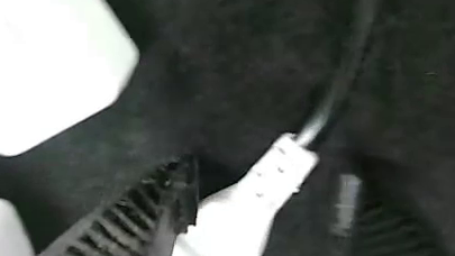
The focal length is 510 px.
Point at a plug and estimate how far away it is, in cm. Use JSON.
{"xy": [219, 250], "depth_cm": 13.0}
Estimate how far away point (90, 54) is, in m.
0.10
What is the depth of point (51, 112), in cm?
10.5
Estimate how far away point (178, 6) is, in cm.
10.5
